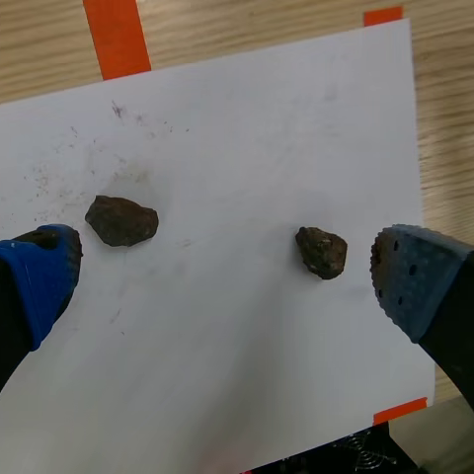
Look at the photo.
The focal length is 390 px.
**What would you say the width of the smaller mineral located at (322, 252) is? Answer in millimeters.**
20 millimeters

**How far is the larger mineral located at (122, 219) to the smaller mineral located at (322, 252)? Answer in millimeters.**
87 millimeters

